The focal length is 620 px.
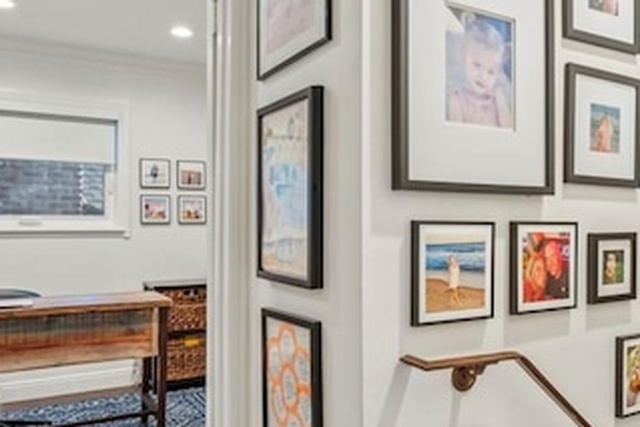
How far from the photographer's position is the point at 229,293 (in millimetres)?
2085

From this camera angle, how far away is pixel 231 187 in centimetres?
208

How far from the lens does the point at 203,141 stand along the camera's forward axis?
5576mm

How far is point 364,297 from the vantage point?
1.41m

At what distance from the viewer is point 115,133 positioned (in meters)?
5.32

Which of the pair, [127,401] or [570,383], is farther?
[127,401]

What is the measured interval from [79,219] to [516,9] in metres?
4.38

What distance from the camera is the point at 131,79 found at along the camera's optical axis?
536 cm

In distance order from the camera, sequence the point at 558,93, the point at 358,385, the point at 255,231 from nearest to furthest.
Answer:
the point at 358,385 < the point at 558,93 < the point at 255,231

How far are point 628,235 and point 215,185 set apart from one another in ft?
4.45

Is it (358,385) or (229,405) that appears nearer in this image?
(358,385)

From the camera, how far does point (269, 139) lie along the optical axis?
1.90m

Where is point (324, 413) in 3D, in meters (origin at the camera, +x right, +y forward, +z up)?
(0.02, 1.57, -0.51)

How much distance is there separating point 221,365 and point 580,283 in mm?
1204

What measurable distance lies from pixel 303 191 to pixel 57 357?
249 centimetres

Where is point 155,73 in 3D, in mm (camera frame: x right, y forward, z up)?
(-1346, 5439, 1167)

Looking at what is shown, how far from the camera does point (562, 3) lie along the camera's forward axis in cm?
171

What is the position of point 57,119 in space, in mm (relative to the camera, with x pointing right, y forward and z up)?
(-2010, 5128, 723)

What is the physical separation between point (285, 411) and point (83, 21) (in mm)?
3535

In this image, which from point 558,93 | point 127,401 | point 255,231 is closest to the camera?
point 558,93

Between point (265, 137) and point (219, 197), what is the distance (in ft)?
1.04

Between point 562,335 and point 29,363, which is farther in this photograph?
point 29,363

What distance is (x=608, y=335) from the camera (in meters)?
1.79
